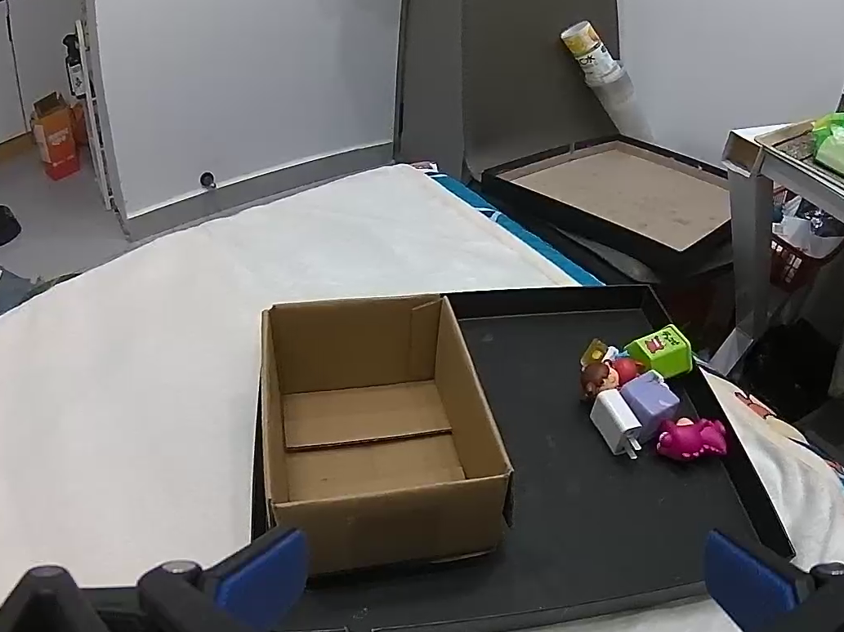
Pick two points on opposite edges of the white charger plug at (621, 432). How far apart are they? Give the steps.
True size ≈ 6.4 cm
Edges: (597, 394), (636, 455)
Size in the image = √((636 − 597)² + (455 − 394)²) = 72 px
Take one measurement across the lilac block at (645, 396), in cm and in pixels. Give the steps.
True size ≈ 4.7 cm
Edges: (634, 379), (662, 422)
Size in the image = √((662 − 634)² + (422 − 379)²) = 51 px
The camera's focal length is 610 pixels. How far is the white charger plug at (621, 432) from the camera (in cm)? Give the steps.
Distance from the camera = focal length × true size ÷ size in the image = 610 × 6.4 ÷ 72 = 54.2 cm
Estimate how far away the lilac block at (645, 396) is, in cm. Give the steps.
Distance from the camera = focal length × true size ÷ size in the image = 610 × 4.7 ÷ 51 = 56.2 cm
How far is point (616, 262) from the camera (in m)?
0.80
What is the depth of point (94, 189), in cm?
167.8
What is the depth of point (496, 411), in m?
0.56
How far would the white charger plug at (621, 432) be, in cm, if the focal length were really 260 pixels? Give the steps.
Distance from the camera = focal length × true size ÷ size in the image = 260 × 6.4 ÷ 72 = 23.1 cm
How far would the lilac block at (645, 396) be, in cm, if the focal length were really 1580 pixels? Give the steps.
Distance from the camera = focal length × true size ÷ size in the image = 1580 × 4.7 ÷ 51 = 145.6 cm
